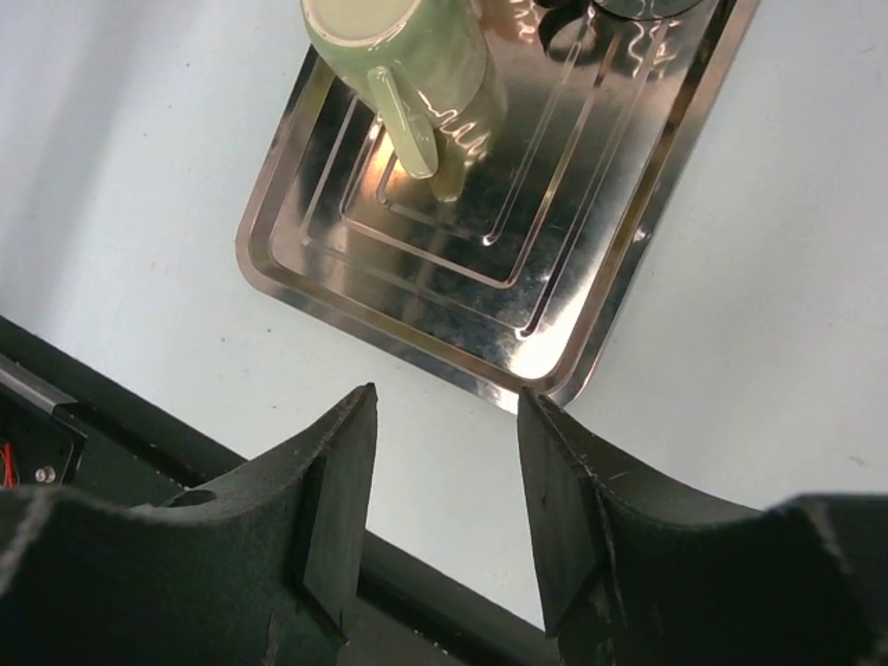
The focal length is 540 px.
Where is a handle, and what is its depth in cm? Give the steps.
Pixel: (408, 125)
Edge pixels: (383, 67), (430, 177)
Size in the image = √((430 - 383)² + (177 - 67)²) = 120 px
Physical size ≈ 6.5 cm
Distance = focal length × physical size / size in the image = 540 × 6.5 / 120 = 29.2 cm
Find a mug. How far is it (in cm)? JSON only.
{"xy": [411, 56], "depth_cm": 27.6}
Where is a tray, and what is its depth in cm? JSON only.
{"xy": [491, 283], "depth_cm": 33.3}
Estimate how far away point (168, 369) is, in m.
0.41
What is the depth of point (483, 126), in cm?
33.9
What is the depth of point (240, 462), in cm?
38.6
